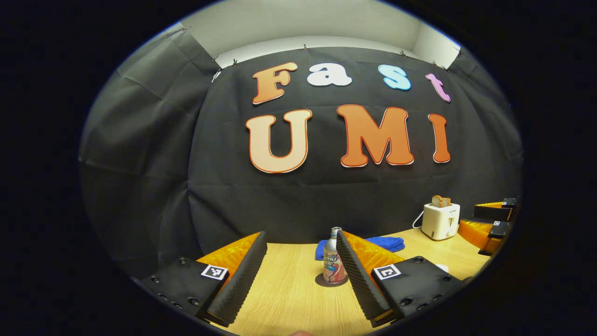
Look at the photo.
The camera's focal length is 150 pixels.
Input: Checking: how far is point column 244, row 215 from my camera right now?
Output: The depth of point column 244, row 215 is 65.5 cm.
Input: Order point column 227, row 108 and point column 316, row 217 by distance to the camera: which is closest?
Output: In this photo, of point column 227, row 108 and point column 316, row 217, the one closer to the camera is point column 316, row 217.
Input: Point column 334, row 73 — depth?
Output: From where the picture was taken, point column 334, row 73 is about 72.6 cm away.
